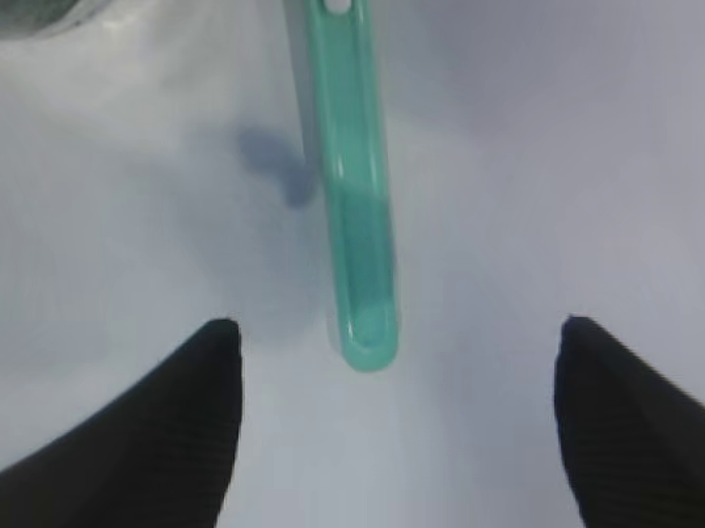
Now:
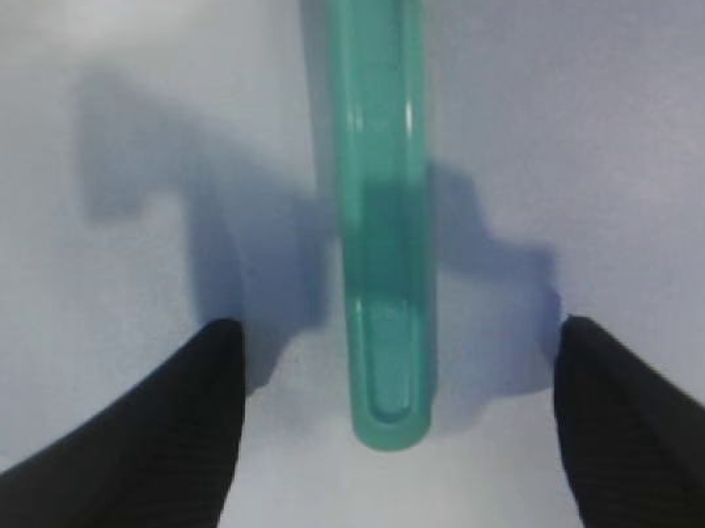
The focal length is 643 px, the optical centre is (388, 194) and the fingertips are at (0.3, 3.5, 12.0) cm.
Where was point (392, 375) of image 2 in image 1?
[368, 309]
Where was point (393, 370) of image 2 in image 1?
[369, 305]
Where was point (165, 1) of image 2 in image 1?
[199, 58]
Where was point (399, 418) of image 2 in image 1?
[375, 341]
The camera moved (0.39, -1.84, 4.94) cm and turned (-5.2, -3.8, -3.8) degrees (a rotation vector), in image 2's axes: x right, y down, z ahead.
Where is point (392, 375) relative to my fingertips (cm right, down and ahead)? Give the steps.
Match in image 1: (368, 309)
Lens distortion: small
With the camera's turn undone = (368, 309) rotated by (5.2, 3.8, 3.8) degrees = (405, 249)
Shift in y = 249 - 375 = -126 px
Pixels from centre = 249 - 194 = 55 px
Depth = (focal length × move down - pixels from centre × move ahead) / shift = (643 × (-1.84) - 55 × 4.94) / (-126) = (-1183.12 - 271.7) / (-126) = -1454.82 / (-126) = 11.5 cm
Right of the camera = (x - centre x) × depth / focal length = (392 - 388) × 11.5 / 643 = 0.1 cm
Down from the camera = (y - centre y) × depth / focal length = (375 - 194) × 11.5 / 643 = 3.2 cm
From the fingertips = (right, down, depth) - fingertips = (0.1, 3.2, 11.5) - (0.3, 3.5, 12.0) = (-0.2, -0.3, -0.5) cm
Would closing now pinch that exact spot? yes
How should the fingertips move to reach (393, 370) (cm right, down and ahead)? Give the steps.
Match in image 1: (369, 305)
Lens distortion: small
With the camera's turn undone = (369, 305) rotated by (5.2, 3.8, 3.8) degrees = (406, 246)
Shift in y = 246 - 370 = -124 px
Pixels from centre = 246 - 194 = 52 px
Depth = (focal length × move down - pixels from centre × move ahead) / shift = (643 × (-1.84) - 52 × 4.94) / (-124) = (-1183.12 - 256.88) / (-124) = -1440 / (-124) = 11.6 cm
Right of the camera = (x - centre x) × depth / focal length = (393 - 388) × 11.6 / 643 = 0.1 cm
Down from the camera = (y - centre y) × depth / focal length = (370 - 194) × 11.6 / 643 = 3.2 cm
From the fingertips = (right, down, depth) - fingertips = (0.1, 3.2, 11.6) - (0.3, 3.5, 12.0) = (-0.2, -0.3, -0.4) cm
Would closing now pinch that exact spot? yes
